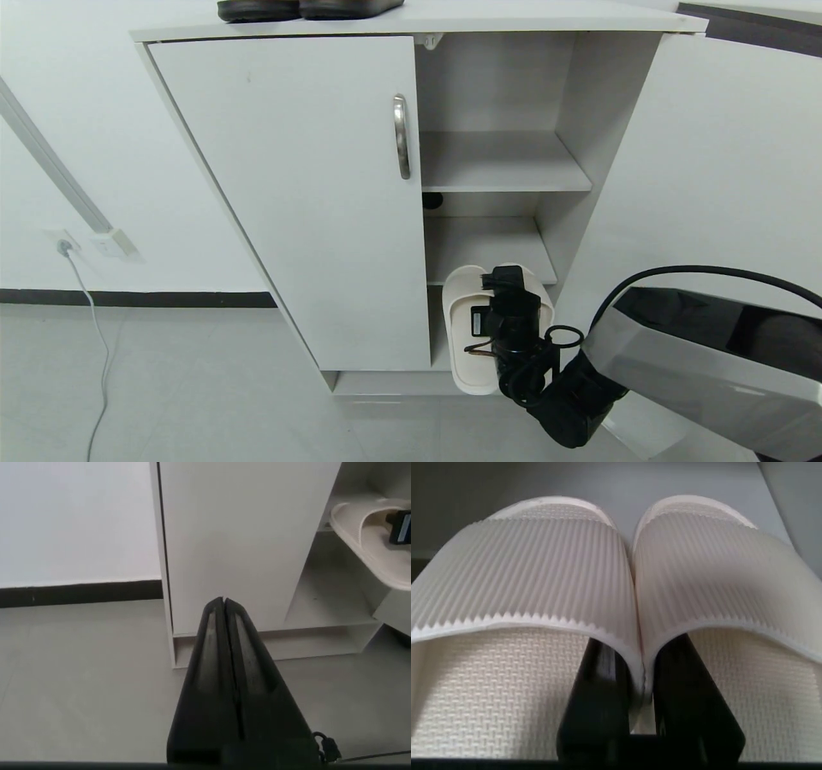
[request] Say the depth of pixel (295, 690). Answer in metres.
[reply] 0.760 meters.
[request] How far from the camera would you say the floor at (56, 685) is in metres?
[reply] 0.727 meters.
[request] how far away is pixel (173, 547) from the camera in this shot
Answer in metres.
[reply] 0.482 meters.
